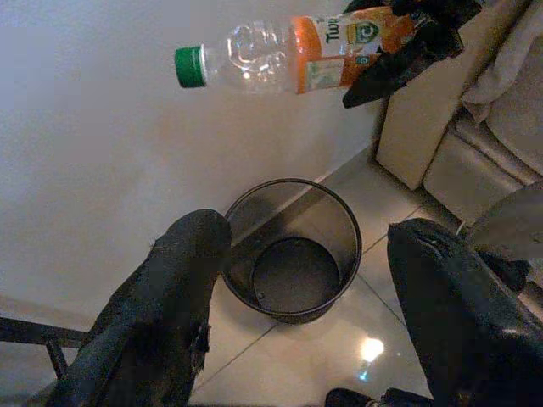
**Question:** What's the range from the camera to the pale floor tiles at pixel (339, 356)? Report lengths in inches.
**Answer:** Around 30.3 in.

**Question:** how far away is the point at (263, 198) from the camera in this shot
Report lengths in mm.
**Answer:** Around 741 mm.

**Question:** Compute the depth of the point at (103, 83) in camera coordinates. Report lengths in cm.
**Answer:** Around 35.0 cm.

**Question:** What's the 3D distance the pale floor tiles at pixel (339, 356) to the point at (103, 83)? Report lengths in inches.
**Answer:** Around 27.8 in.

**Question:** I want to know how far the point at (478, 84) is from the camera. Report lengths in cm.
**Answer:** Around 56.4 cm.

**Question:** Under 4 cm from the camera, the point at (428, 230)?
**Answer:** No.

